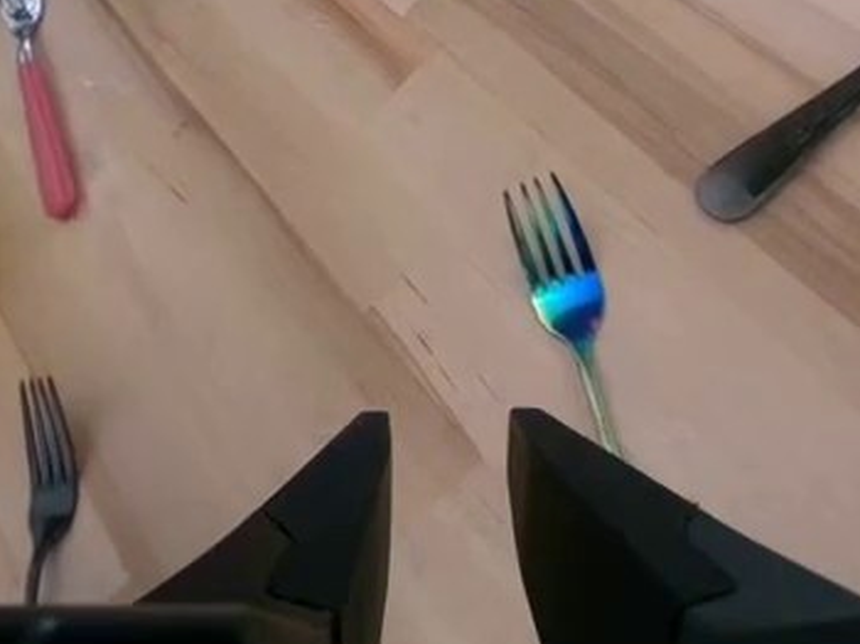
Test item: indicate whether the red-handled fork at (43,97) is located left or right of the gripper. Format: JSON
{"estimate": "left"}
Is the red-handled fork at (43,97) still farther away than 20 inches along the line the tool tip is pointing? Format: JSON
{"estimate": false}
